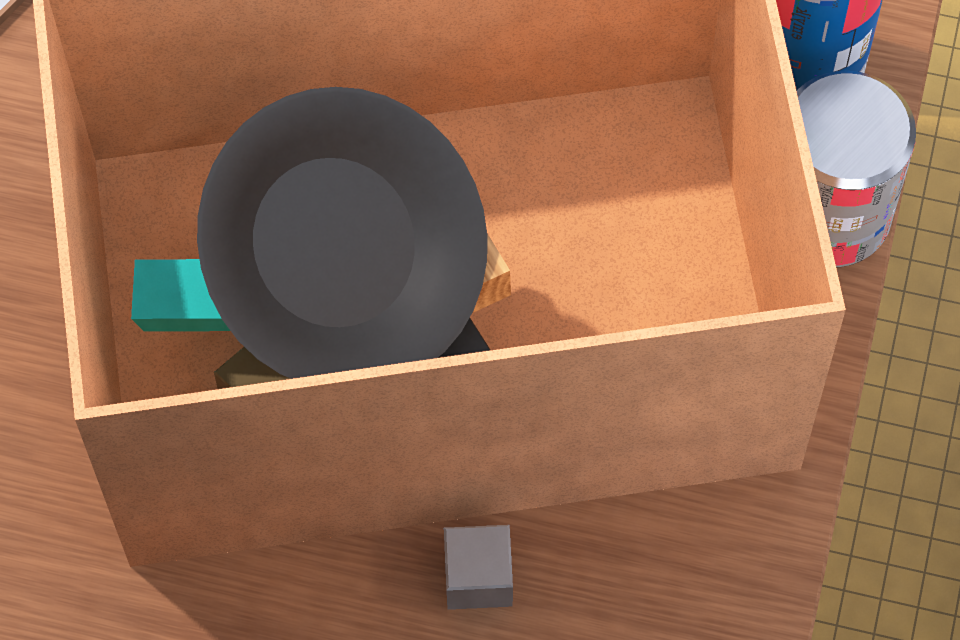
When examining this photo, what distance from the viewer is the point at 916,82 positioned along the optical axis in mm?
1661

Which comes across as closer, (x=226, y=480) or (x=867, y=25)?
(x=226, y=480)

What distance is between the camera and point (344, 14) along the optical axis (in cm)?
153.0

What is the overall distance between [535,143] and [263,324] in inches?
10.83

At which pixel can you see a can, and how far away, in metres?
(857, 156), 1.518 metres

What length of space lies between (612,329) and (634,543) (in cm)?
12.9

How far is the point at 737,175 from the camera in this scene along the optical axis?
160.6 cm

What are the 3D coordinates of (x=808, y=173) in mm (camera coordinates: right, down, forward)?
(165, -74, 1391)

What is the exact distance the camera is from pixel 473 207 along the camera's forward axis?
1476 millimetres

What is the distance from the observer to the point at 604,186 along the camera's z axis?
1631mm

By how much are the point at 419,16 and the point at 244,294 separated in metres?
0.211

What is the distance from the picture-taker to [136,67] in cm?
154.8

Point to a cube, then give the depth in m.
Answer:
[478, 567], 1.501 m

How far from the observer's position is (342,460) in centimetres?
144.2

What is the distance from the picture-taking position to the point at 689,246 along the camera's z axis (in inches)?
63.57

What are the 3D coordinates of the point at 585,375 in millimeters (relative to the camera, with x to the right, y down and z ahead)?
(53, 28, 1386)

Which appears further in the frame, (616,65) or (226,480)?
(616,65)

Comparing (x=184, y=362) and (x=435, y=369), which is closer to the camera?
(x=435, y=369)

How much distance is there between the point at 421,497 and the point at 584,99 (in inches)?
11.28
